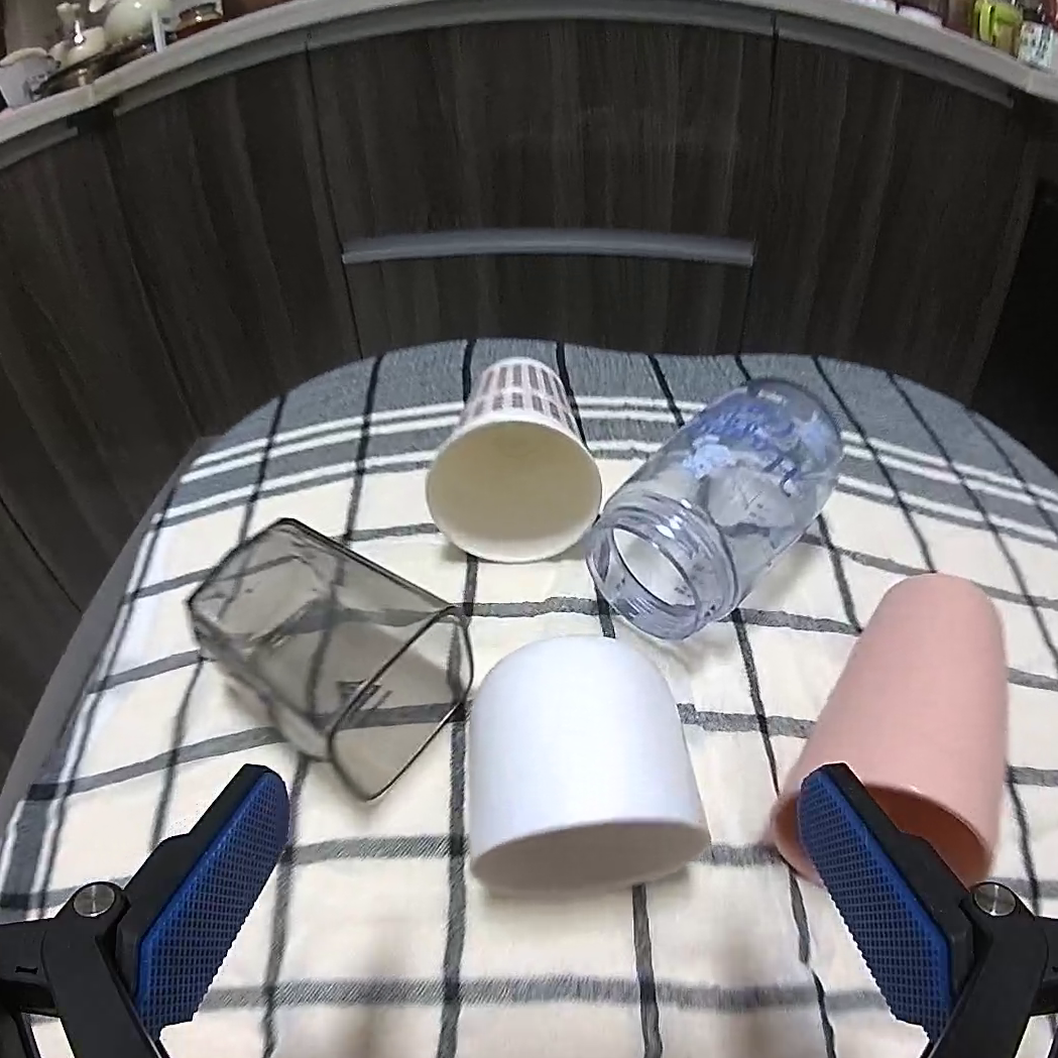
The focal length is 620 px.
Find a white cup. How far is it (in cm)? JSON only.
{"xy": [581, 785], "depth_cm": 14.3}
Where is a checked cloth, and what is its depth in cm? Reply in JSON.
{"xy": [401, 1040], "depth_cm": 15.2}
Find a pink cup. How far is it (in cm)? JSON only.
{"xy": [912, 717], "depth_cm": 14.8}
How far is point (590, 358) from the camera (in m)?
0.399
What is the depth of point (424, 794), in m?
0.209
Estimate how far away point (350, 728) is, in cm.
17.0
